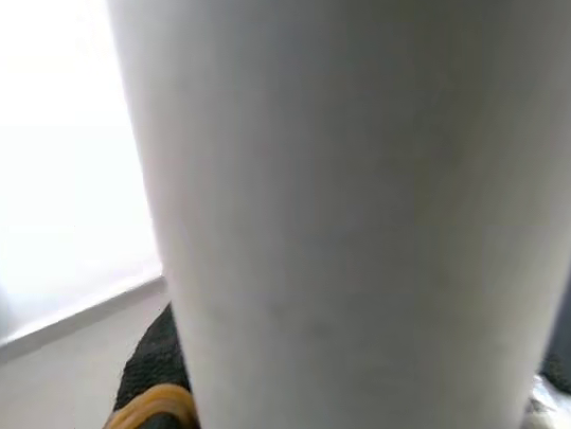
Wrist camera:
> Point (146, 338) is how far from the camera (mm)? A rough figure will do. Tell me briefly.
Looks like 77 mm.
> Depth reading at point (302, 300) (mm)? A rough figure will do. Tell me briefly.
About 47 mm.
> depth from camera for the leg at (353, 198)
Report lengths in mm. A rough figure will do. Tell me briefly.
Maybe 41 mm.
> How far into the scene is point (334, 428), counting from the camera (mm)? A rough figure will do. Tell me briefly.
About 56 mm from the camera.
> Where along the depth axis is point (225, 287), counting from the camera (mm)? A rough figure will do. Tell me briefly.
49 mm, roughly.
